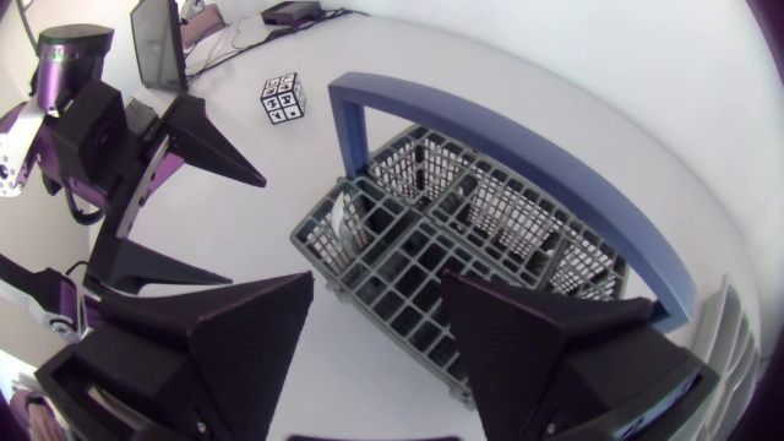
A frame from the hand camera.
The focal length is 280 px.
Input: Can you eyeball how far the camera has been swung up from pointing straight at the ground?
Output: 29°
